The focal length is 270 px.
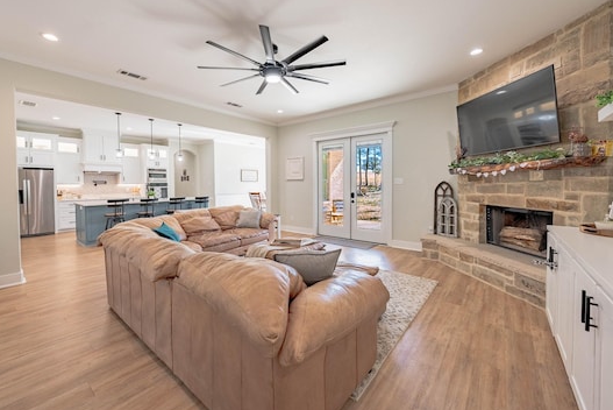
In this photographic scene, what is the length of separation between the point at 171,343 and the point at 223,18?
9.16 ft

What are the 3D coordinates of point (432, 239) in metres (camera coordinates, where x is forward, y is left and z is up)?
(4.45, -2.02, -0.53)

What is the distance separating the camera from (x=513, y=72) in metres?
3.39

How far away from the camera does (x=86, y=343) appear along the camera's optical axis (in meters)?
2.17

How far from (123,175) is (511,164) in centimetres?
935

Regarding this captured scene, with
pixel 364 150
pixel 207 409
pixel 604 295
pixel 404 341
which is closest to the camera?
pixel 604 295

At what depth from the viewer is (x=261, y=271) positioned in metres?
1.26

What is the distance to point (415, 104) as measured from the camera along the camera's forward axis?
4.89 m

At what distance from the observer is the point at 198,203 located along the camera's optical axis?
7.18m

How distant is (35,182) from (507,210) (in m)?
9.81

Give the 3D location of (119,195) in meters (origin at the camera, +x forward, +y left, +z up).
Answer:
(7.98, 5.81, 0.34)

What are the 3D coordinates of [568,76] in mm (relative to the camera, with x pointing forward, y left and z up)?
(2832, -2741, 1367)

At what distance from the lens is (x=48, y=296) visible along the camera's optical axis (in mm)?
3004

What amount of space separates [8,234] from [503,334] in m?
5.48

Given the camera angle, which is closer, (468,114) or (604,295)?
(604,295)

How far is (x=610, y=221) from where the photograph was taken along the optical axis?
205 centimetres

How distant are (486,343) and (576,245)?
1.02 meters

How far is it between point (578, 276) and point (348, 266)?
1583mm

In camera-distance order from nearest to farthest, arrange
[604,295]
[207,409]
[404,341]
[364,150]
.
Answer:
[604,295] → [207,409] → [404,341] → [364,150]

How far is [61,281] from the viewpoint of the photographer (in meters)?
3.47

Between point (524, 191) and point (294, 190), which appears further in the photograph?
point (294, 190)

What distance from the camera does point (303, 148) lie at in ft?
21.5

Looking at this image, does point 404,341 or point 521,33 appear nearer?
point 404,341
